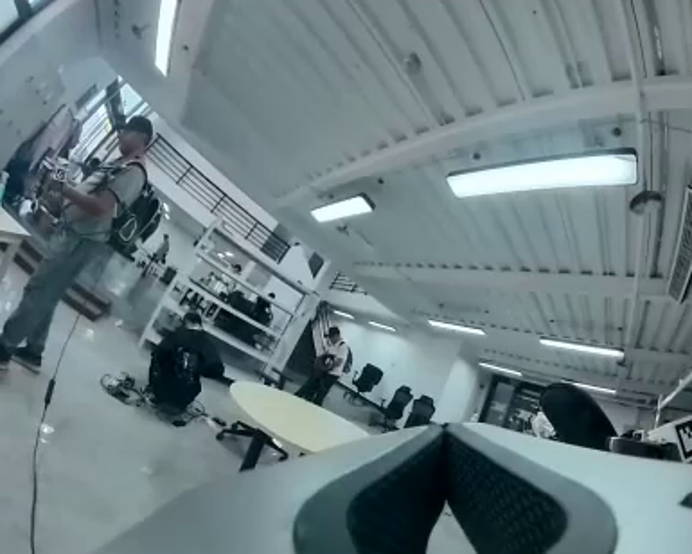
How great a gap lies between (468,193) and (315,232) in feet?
11.971

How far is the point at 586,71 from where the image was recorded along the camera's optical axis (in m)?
0.847

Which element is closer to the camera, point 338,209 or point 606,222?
point 606,222

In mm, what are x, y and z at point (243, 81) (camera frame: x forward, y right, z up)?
(2502, -1139, 1924)

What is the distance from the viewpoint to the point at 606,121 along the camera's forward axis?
964 mm

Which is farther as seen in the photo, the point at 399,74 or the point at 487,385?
the point at 487,385

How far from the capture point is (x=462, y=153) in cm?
187.7

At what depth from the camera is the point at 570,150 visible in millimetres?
1270

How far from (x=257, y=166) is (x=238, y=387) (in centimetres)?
333.8

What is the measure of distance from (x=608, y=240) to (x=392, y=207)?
7.518 feet

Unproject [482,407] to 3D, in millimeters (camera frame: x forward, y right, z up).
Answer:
(5115, 2889, -2967)

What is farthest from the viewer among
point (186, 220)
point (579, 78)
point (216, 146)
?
point (186, 220)

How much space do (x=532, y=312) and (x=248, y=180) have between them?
490.3cm

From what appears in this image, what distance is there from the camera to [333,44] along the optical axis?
5.460 ft

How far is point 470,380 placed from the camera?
5357mm

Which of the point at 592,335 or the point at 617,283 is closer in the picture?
the point at 617,283

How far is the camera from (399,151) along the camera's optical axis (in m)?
2.022

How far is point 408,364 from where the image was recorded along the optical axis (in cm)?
597.5

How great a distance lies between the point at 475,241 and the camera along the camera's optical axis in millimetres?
2767

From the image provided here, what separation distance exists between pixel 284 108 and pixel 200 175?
289.09 inches

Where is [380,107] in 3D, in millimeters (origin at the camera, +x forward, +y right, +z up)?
(1956, 199, 1334)

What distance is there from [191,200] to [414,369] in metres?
8.193

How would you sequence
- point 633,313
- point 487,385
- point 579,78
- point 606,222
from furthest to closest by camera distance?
1. point 487,385
2. point 633,313
3. point 606,222
4. point 579,78
